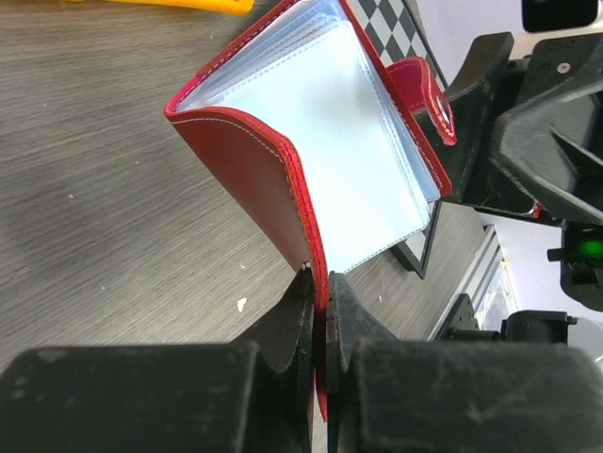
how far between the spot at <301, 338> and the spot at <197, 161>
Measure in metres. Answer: ~0.229m
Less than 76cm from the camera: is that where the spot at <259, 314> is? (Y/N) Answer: Y
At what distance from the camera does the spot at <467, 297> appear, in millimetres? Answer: 579mm, roughly.
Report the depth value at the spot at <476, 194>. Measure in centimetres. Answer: About 21.6cm from the camera.
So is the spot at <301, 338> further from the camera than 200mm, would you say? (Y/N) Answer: N
